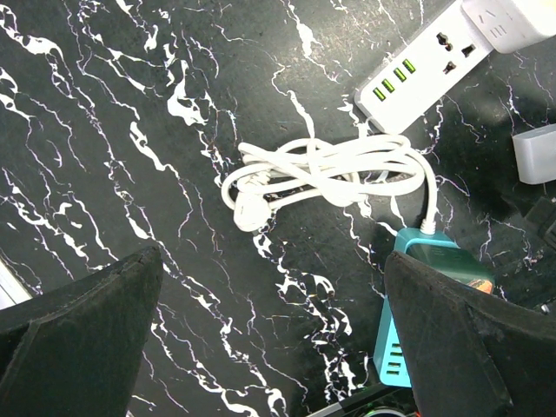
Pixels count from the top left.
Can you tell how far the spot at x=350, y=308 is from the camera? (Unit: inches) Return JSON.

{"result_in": 15.4}

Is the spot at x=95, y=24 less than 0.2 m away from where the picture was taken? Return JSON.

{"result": false}

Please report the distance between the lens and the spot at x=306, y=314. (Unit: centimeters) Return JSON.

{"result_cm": 39.5}

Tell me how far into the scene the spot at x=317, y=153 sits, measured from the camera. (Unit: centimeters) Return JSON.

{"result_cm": 32.4}

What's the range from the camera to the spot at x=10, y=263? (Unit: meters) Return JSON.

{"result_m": 0.395}

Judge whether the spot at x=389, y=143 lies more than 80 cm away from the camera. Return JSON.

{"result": false}

